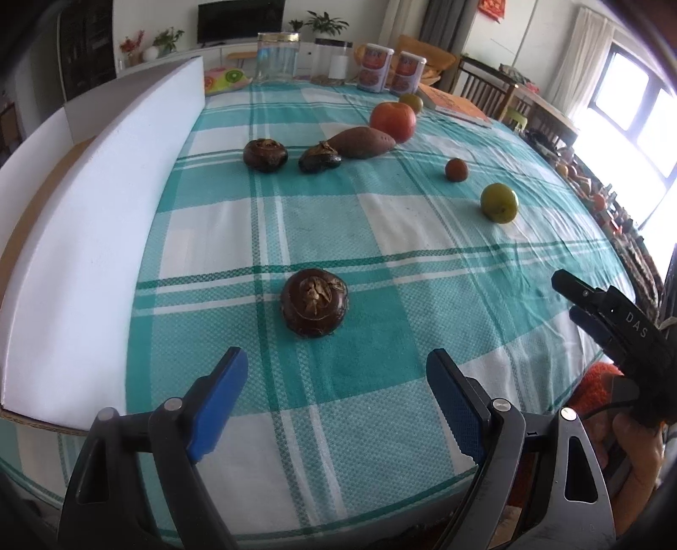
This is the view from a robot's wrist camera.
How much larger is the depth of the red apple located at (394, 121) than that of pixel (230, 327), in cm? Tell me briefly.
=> 14.0 centimeters more distance.
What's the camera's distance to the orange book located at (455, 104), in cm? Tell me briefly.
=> 51.2 centimeters or so.
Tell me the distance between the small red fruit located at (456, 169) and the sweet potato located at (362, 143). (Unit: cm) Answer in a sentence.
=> The distance is about 12.8 centimeters.
